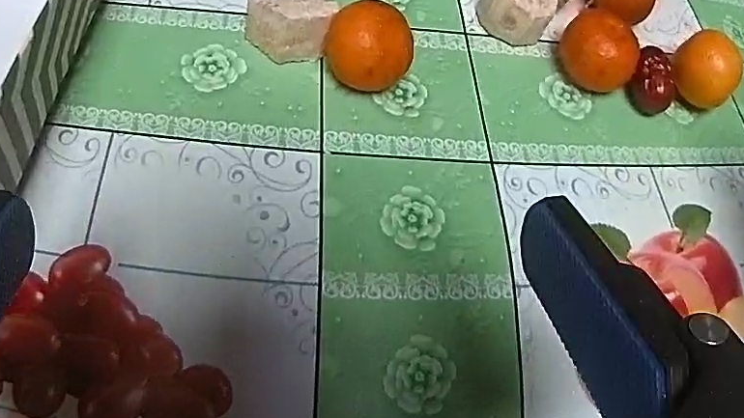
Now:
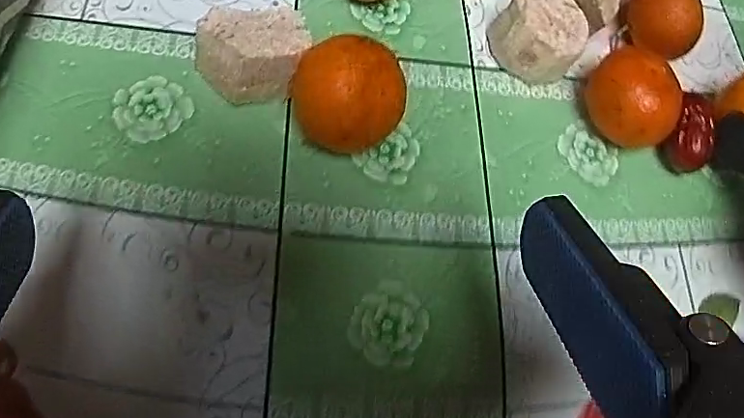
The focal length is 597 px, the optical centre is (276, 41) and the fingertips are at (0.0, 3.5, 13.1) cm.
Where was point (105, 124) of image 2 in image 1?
[176, 79]
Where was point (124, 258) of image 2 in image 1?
[198, 175]
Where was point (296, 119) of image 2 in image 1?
[328, 68]
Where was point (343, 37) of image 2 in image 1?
[363, 1]
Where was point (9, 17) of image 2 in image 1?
out of view
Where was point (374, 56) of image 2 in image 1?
[388, 13]
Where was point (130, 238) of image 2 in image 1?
[203, 160]
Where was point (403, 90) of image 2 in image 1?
[411, 44]
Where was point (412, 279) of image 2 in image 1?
[428, 185]
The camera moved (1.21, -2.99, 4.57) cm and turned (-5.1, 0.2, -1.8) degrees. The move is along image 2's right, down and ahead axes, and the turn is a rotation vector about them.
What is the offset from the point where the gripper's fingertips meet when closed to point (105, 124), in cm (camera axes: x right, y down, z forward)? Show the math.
Match in image 1: (176, 79)
Lens distortion: small
Corrected for the turn = (176, 79) rotated by (5.1, -0.2, 1.8) degrees = (174, 23)
Shift in y = 23 - 124 = -101 px
Pixels from centre = 23 - 41 = -18 px
Depth = (focal length × move down - pixels from centre × move ahead) / shift = (597 × (-2.99) - (-18) × 4.57) / (-101) = (-1785.03 - (-82.26)) / (-101) = -1702.77 / (-101) = 16.9 cm
Right of the camera ≈ -5.0 cm
Down from the camera ≈ 2.4 cm
From the fingertips = (right, down, depth) - fingertips = (-5.0, 2.4, 16.9) - (0.0, 3.5, 13.1) = (-5.0, -1.1, 3.8) cm
Between the fingers? no
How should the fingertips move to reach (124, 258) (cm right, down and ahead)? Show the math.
Match in image 1: (198, 175)
Lens distortion: too large to triangulate
Depth ≈ 13.9 cm
Right of the camera ≈ -3.8 cm
Down from the camera ≈ 5.4 cm
From the fingertips = (right, down, depth) - fingertips = (-3.8, 5.4, 13.9) - (0.0, 3.5, 13.1) = (-3.8, 1.9, 0.8) cm
Between the fingers? no
